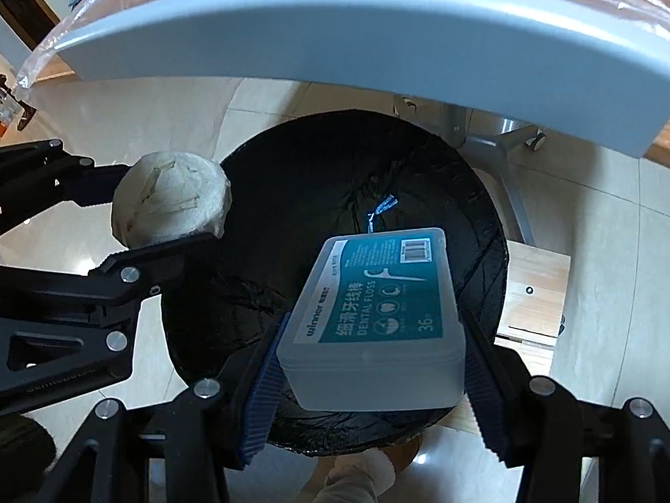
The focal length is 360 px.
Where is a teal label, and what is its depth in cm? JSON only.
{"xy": [375, 314], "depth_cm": 10.6}
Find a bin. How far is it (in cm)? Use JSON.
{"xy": [346, 168], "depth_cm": 29.1}
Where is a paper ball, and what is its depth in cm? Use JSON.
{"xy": [170, 198], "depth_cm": 13.1}
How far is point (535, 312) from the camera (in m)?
0.41
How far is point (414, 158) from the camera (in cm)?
25.7
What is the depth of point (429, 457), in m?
0.73
